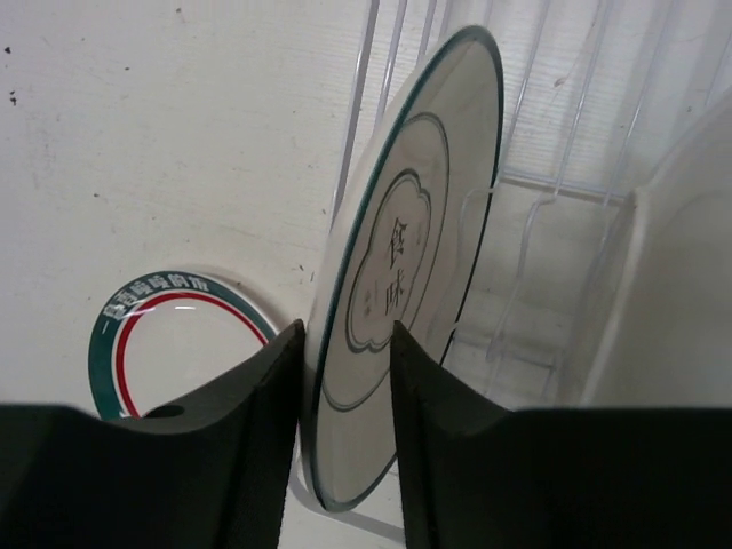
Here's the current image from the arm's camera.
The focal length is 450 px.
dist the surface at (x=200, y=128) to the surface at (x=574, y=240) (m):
0.273
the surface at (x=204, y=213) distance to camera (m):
0.344
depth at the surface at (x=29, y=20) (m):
0.350
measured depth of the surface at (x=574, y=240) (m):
0.278
